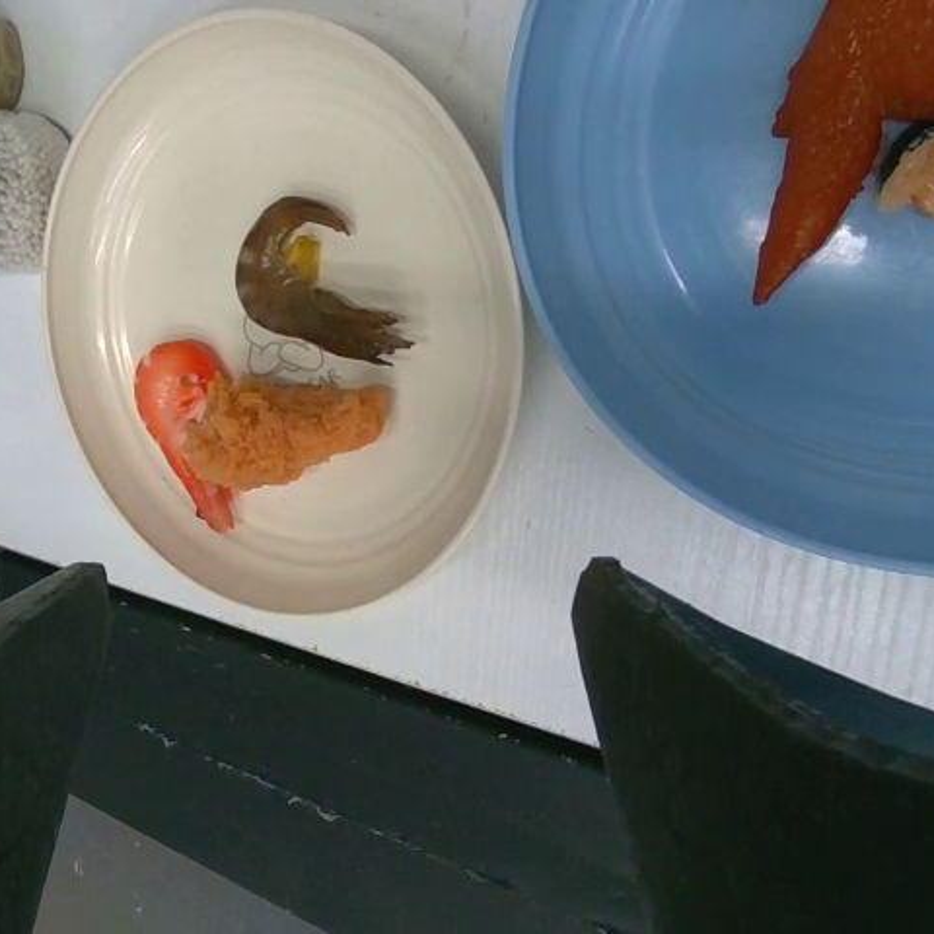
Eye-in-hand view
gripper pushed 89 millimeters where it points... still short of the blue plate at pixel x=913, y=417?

nope

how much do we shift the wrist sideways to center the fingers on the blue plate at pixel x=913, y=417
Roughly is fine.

right by 138 millimeters

